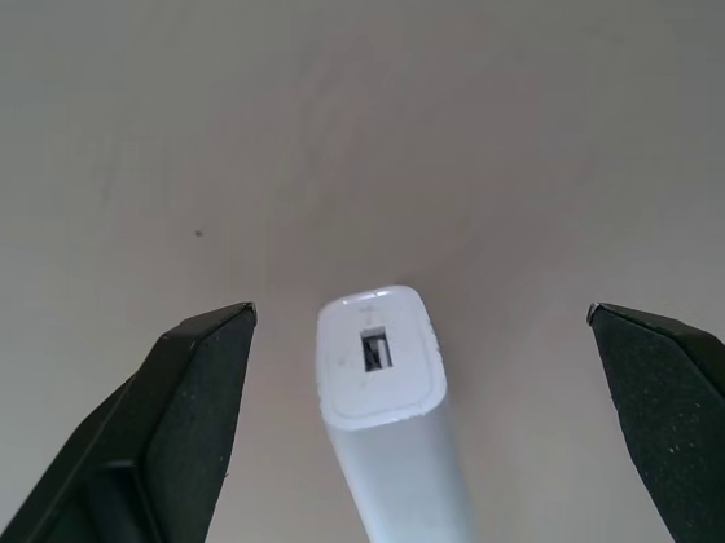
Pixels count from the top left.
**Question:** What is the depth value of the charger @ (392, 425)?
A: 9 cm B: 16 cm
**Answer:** A: 9 cm

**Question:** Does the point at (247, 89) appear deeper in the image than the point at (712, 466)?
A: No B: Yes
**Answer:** B: Yes

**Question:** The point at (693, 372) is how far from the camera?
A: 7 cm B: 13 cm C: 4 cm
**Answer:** A: 7 cm

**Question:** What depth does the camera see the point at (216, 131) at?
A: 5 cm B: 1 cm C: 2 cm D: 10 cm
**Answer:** D: 10 cm

